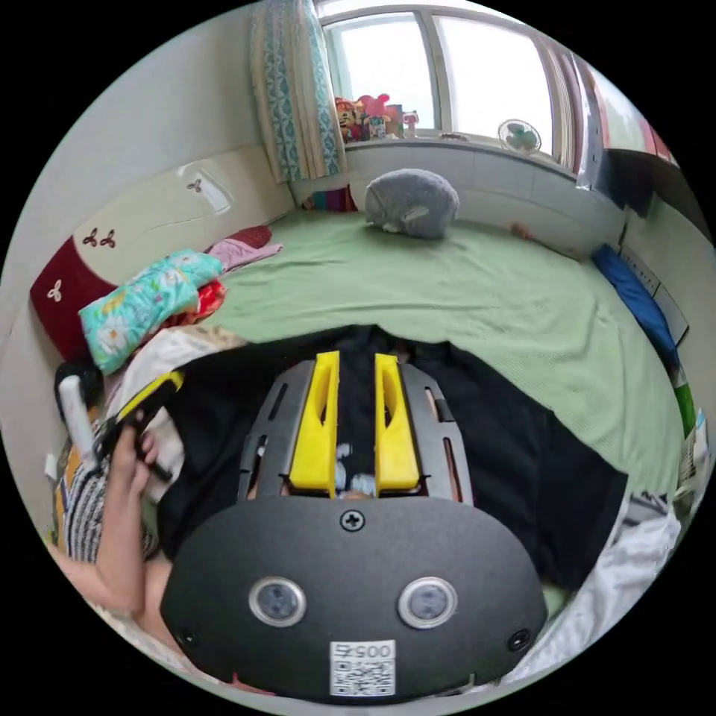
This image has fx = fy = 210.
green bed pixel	(476, 298)
